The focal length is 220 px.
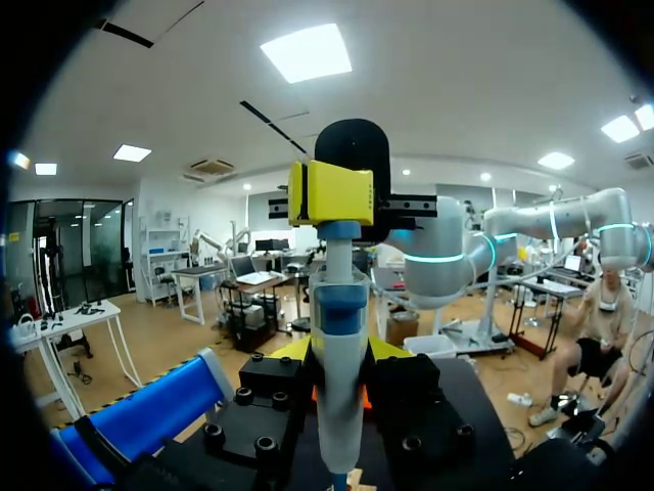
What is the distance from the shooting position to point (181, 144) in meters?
2.262

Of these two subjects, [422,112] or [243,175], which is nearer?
[422,112]

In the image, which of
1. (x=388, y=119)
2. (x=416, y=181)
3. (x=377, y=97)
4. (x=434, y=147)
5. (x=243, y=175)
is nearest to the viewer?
(x=377, y=97)

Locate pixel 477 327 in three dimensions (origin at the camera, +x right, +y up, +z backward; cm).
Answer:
(165.4, -84.9, -207.4)

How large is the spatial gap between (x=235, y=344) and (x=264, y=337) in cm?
36.4

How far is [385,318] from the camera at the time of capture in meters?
1.847

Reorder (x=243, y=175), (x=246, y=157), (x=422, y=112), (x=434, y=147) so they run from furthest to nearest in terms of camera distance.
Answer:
(x=243, y=175)
(x=246, y=157)
(x=434, y=147)
(x=422, y=112)

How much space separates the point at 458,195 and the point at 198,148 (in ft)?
18.373

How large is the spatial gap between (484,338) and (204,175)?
5.551m

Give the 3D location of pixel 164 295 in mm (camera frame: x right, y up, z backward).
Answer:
(-3453, -783, -3260)

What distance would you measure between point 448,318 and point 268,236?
4968 millimetres

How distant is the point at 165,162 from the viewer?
263.9 cm

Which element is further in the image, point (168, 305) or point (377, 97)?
point (168, 305)

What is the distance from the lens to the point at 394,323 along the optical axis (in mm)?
2146

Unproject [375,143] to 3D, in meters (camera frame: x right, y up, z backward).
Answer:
(0.032, 0.095, -0.165)

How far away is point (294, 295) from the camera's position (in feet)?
13.793

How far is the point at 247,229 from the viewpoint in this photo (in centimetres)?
336.1

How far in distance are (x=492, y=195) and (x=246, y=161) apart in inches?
227.75

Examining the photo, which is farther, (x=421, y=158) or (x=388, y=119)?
(x=421, y=158)

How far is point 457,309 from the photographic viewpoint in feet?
10.425

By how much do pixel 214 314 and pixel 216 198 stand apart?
342.2 cm

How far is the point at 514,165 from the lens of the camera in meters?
2.851

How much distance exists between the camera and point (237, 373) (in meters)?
1.593
